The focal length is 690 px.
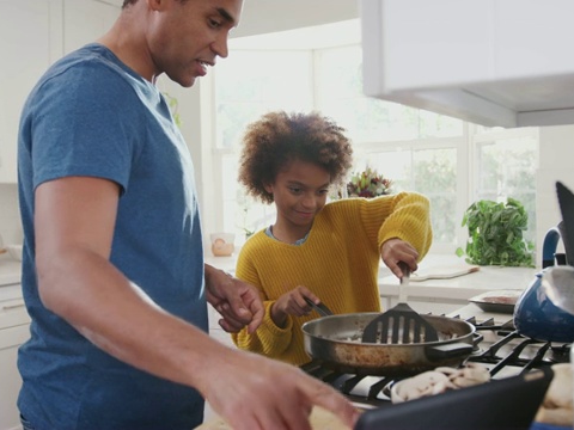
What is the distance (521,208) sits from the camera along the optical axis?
344 cm

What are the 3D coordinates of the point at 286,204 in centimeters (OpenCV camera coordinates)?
(0, -3, 193)

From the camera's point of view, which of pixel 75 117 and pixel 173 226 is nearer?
pixel 75 117

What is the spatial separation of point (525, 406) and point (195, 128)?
4.03 m

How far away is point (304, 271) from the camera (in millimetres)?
1919

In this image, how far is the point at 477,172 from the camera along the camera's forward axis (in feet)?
13.4

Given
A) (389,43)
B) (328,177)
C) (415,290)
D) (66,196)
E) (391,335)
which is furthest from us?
(415,290)

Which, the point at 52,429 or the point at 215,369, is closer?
the point at 215,369

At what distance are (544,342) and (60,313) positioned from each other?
3.03 feet

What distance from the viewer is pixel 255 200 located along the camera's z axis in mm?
2203

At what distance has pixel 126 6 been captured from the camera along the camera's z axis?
1.30m

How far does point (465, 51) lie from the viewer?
0.58m

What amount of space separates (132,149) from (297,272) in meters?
0.92

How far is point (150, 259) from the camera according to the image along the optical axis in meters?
1.19

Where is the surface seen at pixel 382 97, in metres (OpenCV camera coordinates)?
(0.09, -0.11, 0.65)

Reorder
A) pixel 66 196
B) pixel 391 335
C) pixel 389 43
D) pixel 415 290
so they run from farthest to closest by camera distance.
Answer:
1. pixel 415 290
2. pixel 391 335
3. pixel 66 196
4. pixel 389 43

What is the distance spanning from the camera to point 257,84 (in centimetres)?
476

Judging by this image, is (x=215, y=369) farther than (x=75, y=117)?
No

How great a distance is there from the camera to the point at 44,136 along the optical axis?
3.18 ft

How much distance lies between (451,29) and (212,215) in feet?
13.9

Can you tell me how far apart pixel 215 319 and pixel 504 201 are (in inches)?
67.7

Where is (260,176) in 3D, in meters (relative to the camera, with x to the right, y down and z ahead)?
(-0.08, -0.12, 2.08)

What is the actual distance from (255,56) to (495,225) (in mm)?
2122
